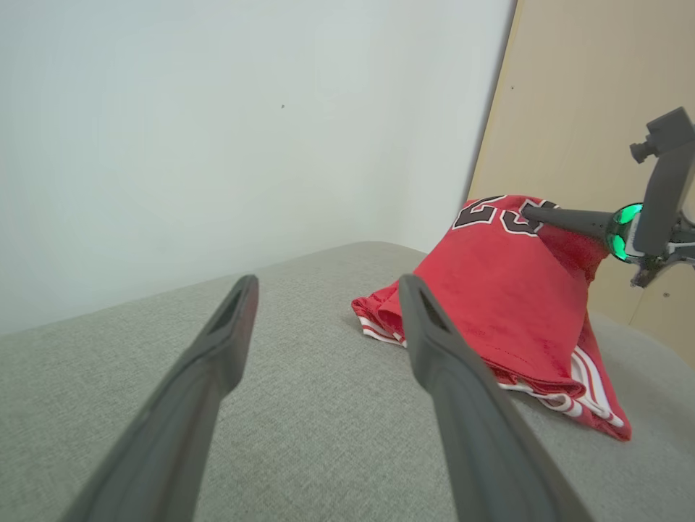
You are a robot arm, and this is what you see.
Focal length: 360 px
Question: Guess how far point column 604, row 466 is from the lens. No need to be exact.
Answer: 21 centimeters

Question: Is distance camera to point column 177, row 448 smaller than 15 centimeters?
Answer: yes

Question: Is it more than 70 centimeters from the camera to point column 188, row 132?
Answer: no

